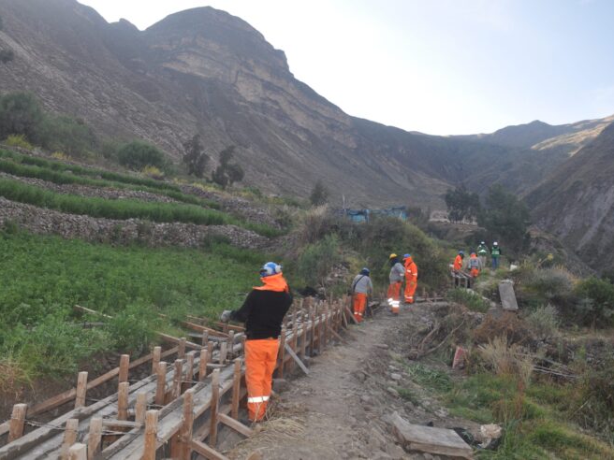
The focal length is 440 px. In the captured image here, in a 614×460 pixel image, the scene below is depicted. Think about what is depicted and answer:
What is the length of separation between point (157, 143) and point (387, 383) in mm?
45758

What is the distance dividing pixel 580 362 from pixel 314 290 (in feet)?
23.8

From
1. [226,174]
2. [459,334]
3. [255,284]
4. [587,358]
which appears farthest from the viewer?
[226,174]

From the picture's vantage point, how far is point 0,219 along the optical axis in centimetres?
1244

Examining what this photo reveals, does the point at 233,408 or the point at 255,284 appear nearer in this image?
the point at 233,408

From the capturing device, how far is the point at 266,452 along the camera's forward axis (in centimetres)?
421

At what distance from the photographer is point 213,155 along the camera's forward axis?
54.2 metres

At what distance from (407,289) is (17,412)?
1219cm

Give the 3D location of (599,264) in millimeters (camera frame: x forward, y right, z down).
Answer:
(45904, 30277, 3531)

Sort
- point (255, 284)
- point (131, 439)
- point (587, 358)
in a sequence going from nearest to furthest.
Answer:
point (131, 439)
point (587, 358)
point (255, 284)

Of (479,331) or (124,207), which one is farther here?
(124,207)

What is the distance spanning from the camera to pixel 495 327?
32.8 feet

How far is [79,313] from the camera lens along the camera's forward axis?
7.47m

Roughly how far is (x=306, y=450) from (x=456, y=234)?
4821 cm

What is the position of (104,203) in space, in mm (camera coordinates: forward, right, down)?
(16681, -7578, -999)

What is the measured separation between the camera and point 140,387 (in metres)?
4.84

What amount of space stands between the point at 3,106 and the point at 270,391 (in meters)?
27.4

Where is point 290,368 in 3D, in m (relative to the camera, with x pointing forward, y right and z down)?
(7.04, -0.26, 2.20)

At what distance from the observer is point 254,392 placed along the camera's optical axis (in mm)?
4972

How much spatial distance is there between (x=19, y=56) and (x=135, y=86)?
18.5 metres

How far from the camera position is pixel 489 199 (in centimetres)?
5438

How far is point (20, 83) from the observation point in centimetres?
3932
